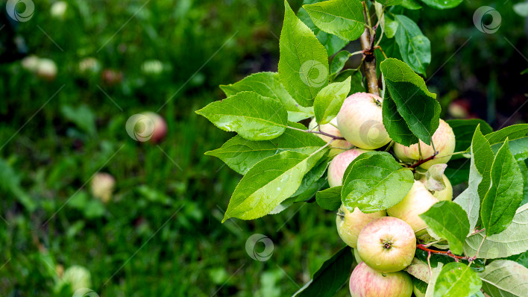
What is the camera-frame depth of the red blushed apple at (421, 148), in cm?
141.2
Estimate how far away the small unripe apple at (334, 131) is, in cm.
143.6
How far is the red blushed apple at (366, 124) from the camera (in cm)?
140.2
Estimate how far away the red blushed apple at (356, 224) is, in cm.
140.6
